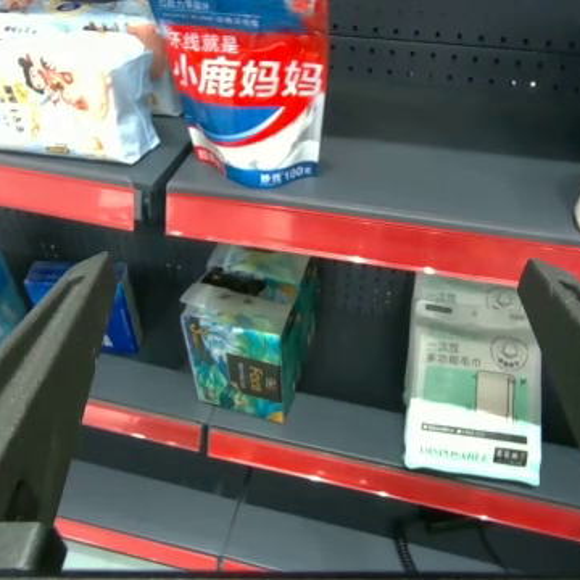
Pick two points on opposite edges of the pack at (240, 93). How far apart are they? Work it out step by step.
Real span ≈ 12.5 cm
Edges: (181, 93), (324, 93)
Span in the image = 324 - 181 = 143 px
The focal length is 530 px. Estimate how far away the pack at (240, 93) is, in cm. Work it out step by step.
Depth = focal length × real span / span in the image = 530 × 12.5 / 143 = 46.3 cm
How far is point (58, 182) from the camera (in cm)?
49.8
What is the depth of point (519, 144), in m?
0.557
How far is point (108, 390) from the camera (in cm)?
77.8
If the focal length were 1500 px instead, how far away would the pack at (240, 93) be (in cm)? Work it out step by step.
Depth = focal length × real span / span in the image = 1500 × 12.5 / 143 = 131.1 cm
